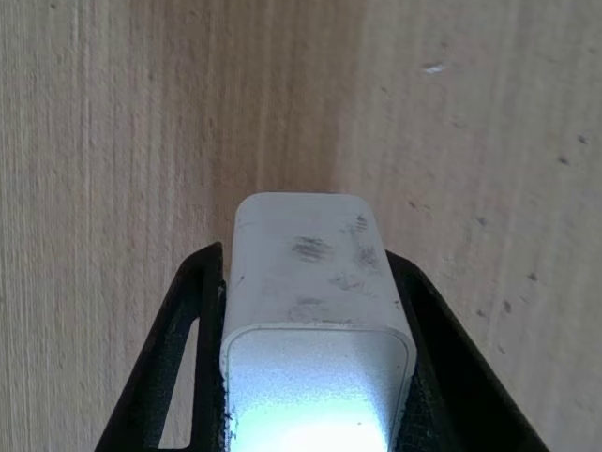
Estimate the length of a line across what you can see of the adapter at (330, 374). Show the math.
Real size ≈ 3.1 cm
Endpoints: (221, 372), (412, 376)
Size in the image = √((412 − 221)² + (376 − 372)²) = 191 px
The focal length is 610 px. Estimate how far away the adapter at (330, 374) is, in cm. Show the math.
Depth = focal length × real size ÷ size in the image = 610 × 3.1 ÷ 191 = 9.9 cm
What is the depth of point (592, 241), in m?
0.161
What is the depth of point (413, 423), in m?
0.095
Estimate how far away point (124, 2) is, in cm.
15.0
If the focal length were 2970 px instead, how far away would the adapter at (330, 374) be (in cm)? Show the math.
Depth = focal length × real size ÷ size in the image = 2970 × 3.1 ÷ 191 = 48.2 cm
